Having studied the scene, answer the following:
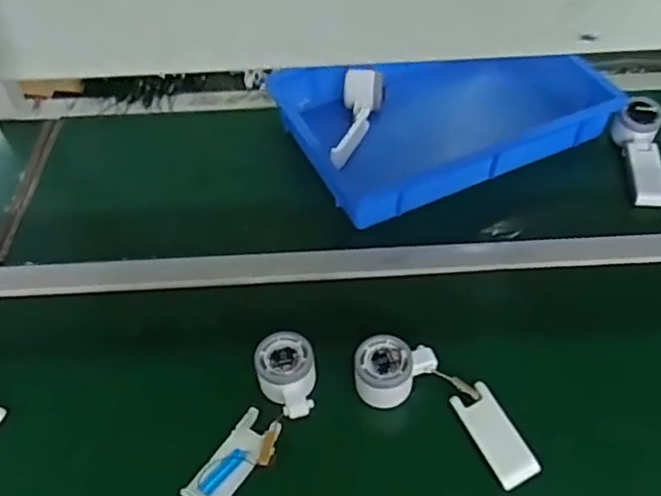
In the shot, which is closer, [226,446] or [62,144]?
[226,446]

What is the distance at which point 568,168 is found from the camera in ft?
2.873

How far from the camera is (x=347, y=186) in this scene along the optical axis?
0.843 m

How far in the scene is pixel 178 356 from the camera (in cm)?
80.9

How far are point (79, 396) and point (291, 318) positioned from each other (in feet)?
0.868

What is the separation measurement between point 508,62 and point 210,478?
2.319 ft

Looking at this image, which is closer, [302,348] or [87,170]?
[302,348]

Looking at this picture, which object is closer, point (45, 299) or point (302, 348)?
point (302, 348)

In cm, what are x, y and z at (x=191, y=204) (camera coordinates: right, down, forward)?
(-18.8, -5.8, 89.2)

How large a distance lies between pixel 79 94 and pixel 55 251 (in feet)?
0.968

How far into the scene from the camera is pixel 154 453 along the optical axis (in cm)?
79.1

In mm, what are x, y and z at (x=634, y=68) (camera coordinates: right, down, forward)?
(484, -286, 1022)

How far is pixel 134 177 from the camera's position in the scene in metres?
0.879

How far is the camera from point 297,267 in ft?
2.729

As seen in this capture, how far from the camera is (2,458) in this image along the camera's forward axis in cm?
72.7

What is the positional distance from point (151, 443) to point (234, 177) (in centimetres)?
36.4

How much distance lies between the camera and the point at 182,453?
2.611ft

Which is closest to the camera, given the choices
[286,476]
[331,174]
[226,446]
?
[226,446]

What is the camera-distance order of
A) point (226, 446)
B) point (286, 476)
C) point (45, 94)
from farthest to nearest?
point (45, 94), point (286, 476), point (226, 446)

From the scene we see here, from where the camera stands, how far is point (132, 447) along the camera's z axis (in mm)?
785

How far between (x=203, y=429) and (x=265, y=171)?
0.357 meters

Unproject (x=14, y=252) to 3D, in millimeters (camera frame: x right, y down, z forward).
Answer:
(-398, 6, 841)

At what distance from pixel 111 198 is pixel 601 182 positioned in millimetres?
648
